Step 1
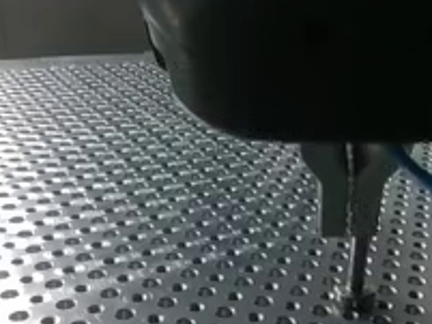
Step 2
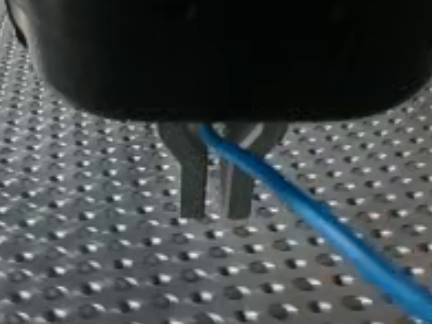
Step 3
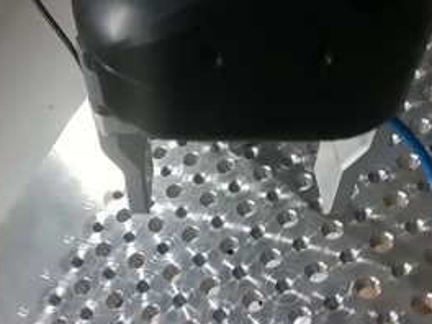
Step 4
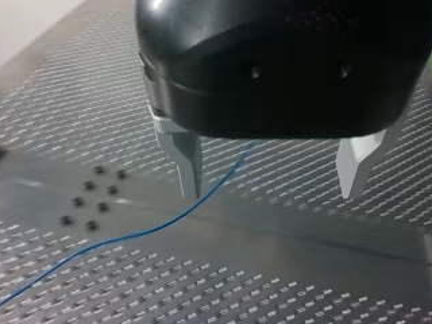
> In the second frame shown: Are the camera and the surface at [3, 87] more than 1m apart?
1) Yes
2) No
2
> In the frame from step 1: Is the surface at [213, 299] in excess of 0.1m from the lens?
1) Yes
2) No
1
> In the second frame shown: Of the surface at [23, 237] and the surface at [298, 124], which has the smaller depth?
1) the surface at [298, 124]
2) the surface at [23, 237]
2
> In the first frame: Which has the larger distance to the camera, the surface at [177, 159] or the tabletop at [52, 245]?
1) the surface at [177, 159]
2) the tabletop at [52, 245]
1
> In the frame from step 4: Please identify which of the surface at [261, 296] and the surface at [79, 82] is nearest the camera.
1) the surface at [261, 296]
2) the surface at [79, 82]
1
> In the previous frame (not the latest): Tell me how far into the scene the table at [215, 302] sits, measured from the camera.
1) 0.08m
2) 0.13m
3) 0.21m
3
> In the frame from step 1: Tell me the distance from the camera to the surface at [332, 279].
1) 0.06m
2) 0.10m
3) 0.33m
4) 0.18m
3
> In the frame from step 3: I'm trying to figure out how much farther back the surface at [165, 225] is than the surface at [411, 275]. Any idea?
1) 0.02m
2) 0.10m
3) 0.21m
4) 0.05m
4
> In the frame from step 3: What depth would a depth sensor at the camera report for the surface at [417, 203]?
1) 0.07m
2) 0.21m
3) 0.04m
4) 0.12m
2
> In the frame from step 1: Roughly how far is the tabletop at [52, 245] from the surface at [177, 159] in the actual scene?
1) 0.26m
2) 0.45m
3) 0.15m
3
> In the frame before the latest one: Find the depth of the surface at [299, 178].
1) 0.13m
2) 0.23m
2
